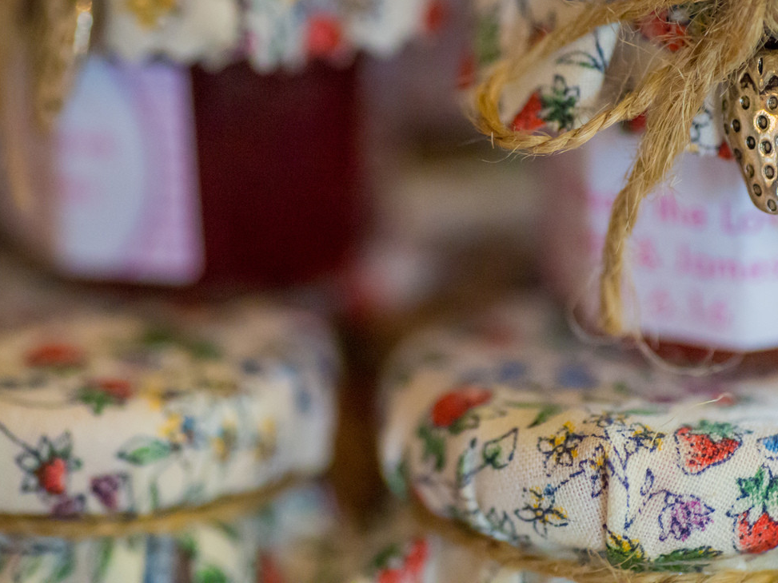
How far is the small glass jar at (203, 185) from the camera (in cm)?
26.3
